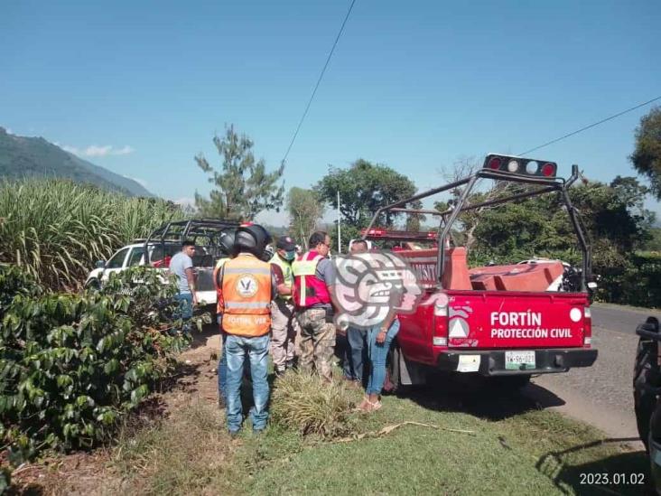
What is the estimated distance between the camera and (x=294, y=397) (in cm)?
417

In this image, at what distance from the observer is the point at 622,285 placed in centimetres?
1752

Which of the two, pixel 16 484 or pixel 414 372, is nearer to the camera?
pixel 16 484

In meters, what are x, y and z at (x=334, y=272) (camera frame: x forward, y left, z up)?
(5.24, -0.05, -0.27)

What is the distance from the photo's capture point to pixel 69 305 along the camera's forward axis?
3.49 meters

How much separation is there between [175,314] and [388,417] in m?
2.50

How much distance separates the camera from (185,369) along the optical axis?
6059mm

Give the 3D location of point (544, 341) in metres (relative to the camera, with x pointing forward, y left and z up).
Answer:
(4.61, -2.11, -0.92)

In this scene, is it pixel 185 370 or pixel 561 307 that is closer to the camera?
pixel 561 307

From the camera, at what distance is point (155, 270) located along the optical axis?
4.95 m

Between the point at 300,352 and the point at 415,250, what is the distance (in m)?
2.03

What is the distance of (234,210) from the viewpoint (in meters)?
22.4

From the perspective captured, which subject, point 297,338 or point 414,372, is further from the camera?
point 297,338

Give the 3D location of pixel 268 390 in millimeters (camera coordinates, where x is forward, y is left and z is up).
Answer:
(4125, 547, -1263)

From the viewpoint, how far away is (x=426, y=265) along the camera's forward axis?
568 cm

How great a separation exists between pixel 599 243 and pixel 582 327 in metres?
17.5

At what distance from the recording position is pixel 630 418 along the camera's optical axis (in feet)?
15.6

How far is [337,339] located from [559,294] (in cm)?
337

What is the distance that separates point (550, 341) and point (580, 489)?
1658 millimetres

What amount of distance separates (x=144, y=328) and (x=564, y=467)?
12.7 feet

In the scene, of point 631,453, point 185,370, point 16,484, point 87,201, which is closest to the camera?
point 16,484

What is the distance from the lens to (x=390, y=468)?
3.39 meters

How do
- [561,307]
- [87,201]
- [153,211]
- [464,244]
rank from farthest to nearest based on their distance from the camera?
[464,244], [153,211], [87,201], [561,307]
